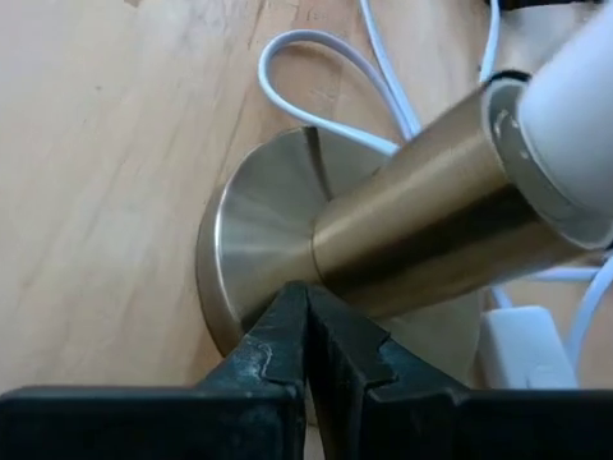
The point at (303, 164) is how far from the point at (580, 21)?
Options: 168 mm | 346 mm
346 mm
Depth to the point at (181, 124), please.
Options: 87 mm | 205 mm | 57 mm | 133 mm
133 mm
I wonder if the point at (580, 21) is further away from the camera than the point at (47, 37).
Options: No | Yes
Yes
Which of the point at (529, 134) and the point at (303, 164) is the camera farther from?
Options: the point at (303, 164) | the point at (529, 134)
the point at (303, 164)
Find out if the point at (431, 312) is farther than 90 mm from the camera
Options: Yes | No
Yes
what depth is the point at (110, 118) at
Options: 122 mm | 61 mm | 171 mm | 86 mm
122 mm
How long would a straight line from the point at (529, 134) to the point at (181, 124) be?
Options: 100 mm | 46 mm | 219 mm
100 mm
